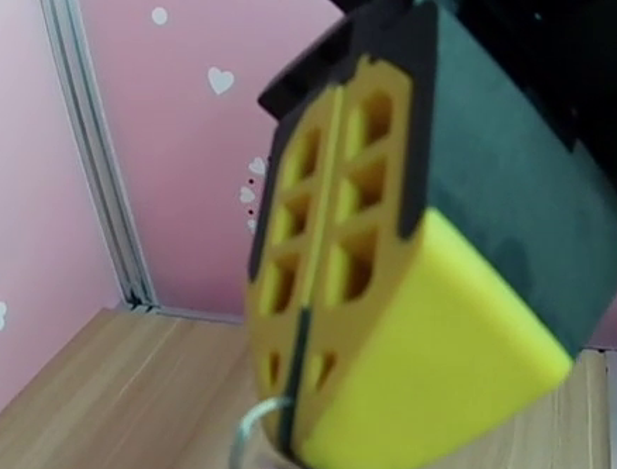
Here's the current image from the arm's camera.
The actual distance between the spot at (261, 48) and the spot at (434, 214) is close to 64.5 centimetres.
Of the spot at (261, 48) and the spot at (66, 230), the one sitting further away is the spot at (66, 230).
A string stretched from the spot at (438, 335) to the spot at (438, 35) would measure 4.3 centimetres.
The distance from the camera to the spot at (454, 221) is 7.2 centimetres.
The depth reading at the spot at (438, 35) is 8.2 centimetres.
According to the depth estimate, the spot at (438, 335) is 7.2 centimetres from the camera.
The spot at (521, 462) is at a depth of 49.1 centimetres.
